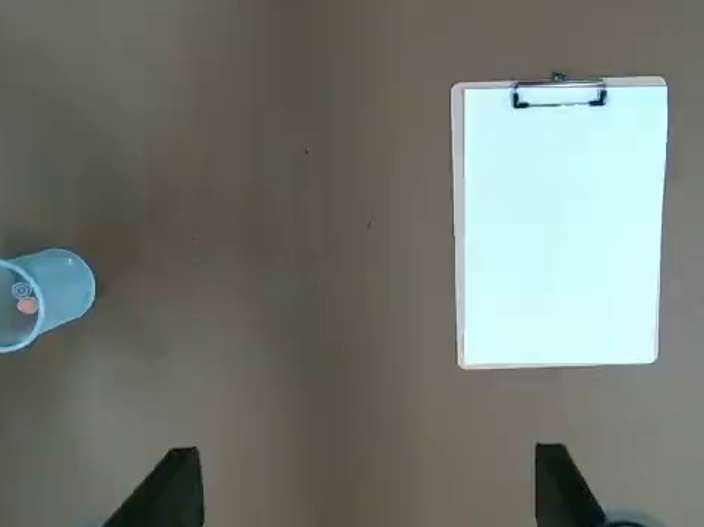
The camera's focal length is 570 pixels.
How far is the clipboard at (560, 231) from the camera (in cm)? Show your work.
True span ~ 31.4 cm
Opposite edges: (558, 73), (563, 365)
Span in the image = sqrt((563 - 558)**2 + (365 - 73)**2) = 292 px
Distance = focal length * true span / span in the image = 570 * 31.4 / 292 = 61.3 cm
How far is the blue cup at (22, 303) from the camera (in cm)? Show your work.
True span ~ 8.1 cm
Opposite edges: (16, 258), (29, 342)
Span in the image = sqrt((29 - 16)**2 + (342 - 258)**2) = 85 px
Distance = focal length * true span / span in the image = 570 * 8.1 / 85 = 54.3 cm
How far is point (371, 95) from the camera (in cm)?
58.9
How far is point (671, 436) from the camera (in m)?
0.640
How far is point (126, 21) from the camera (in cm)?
58.1
